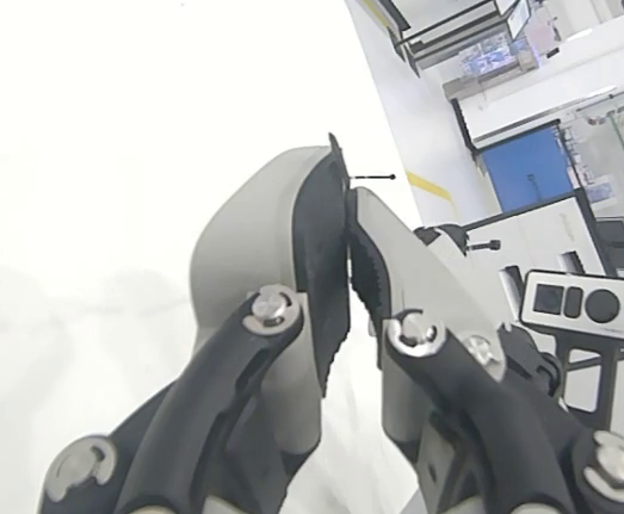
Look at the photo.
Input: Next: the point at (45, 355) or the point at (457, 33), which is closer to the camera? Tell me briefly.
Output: The point at (45, 355), by the look of it.
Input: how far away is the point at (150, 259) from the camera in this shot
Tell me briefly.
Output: Its depth is about 25.8 centimeters.
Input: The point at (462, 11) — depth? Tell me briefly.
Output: That's 399.9 centimeters.
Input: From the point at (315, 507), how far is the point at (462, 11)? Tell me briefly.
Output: I get 439.0 centimeters.
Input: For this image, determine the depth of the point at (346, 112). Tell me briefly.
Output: Depth: 58.3 centimeters.
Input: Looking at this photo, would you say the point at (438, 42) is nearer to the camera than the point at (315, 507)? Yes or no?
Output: No
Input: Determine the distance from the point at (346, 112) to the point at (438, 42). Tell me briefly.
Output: My estimate is 396.5 centimeters.
